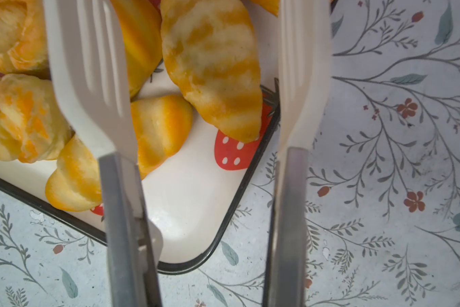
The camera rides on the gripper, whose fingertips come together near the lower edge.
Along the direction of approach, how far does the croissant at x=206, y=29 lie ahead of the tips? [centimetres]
about 10.2 cm
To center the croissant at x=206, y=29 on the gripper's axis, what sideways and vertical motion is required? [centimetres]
left by 0.1 cm; up by 9.4 cm
